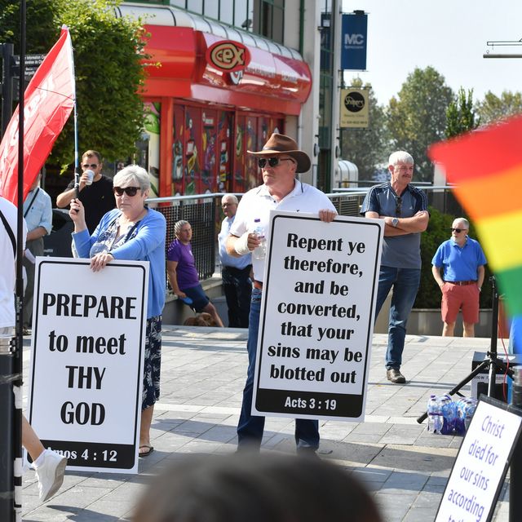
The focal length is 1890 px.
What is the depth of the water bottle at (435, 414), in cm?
1319.3
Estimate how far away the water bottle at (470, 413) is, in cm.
1316.7
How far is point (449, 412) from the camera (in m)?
13.174
